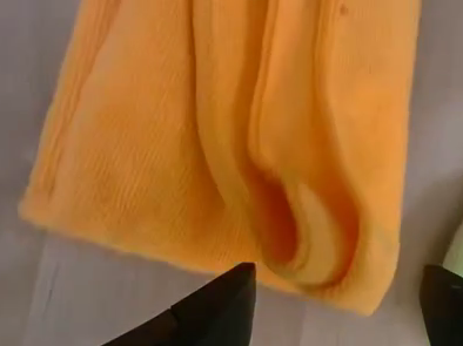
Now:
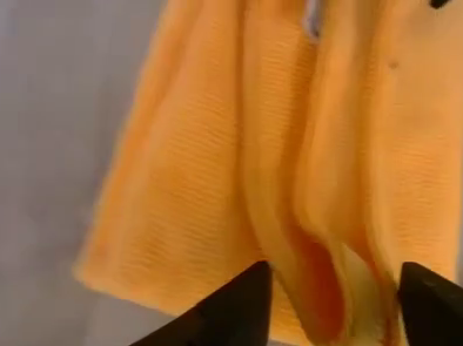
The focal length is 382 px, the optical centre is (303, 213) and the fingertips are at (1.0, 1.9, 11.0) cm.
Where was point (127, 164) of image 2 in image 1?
[74, 98]
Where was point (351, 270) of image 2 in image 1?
[306, 205]
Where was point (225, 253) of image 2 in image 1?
[178, 190]
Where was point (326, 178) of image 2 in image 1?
[279, 120]
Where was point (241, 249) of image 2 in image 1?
[195, 185]
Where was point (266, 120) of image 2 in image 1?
[219, 56]
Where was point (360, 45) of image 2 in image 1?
out of view
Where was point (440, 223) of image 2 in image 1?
[387, 166]
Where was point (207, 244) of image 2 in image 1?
[160, 180]
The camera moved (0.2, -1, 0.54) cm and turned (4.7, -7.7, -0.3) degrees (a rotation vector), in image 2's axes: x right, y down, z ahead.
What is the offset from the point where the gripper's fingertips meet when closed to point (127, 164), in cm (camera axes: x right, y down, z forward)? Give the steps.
Same point in image 1: (74, 98)
Lens distortion: small
Without the rotation = (74, 98) rotated by (-4.7, 7.7, 0.3) degrees = (143, 137)
Shift in y = 137 - 164 = -27 px
Pixels from centre = 137 - 213 = -76 px
Depth = (focal length * move down - pixels from centre * move ahead) / shift = (382 * (-1) - (-76) * 0.54) / (-27) = (-382 - (-41.04)) / (-27) = -340.96 / (-27) = 12.6 cm
Right of the camera = (x - centre x) * depth / focal length = (127 - 303) * 12.6 / 382 = -5.8 cm
Down from the camera = (y - centre y) * depth / focal length = (164 - 213) * 12.6 / 382 = -1.6 cm
Offset = (right, down, depth) - fingertips = (-5.8, -1.6, 12.6) - (1.0, 1.9, 11.0) = (-6.8, -3.5, 1.6) cm
Between the fingers? no
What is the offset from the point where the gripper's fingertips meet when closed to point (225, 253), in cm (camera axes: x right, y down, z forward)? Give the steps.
Same point in image 1: (178, 190)
Lens distortion: small
Without the rotation = (178, 190) rotated by (-4.7, 7.7, 0.3) degrees = (233, 221)
Shift in y = 221 - 253 = -32 px
Pixels from centre = 221 - 213 = 8 px
Depth = (focal length * move down - pixels from centre * move ahead) / shift = (382 * (-1) - 8 * 0.54) / (-32) = (-382 - 4.32) / (-32) = -386.32 / (-32) = 12.1 cm
Right of the camera = (x - centre x) * depth / focal length = (225 - 303) * 12.1 / 382 = -2.5 cm
Down from the camera = (y - centre y) * depth / focal length = (253 - 213) * 12.1 / 382 = 1.3 cm
Offset = (right, down, depth) - fingertips = (-2.5, 1.3, 12.1) - (1.0, 1.9, 11.0) = (-3.5, -0.6, 1.1) cm
Between the fingers? maybe
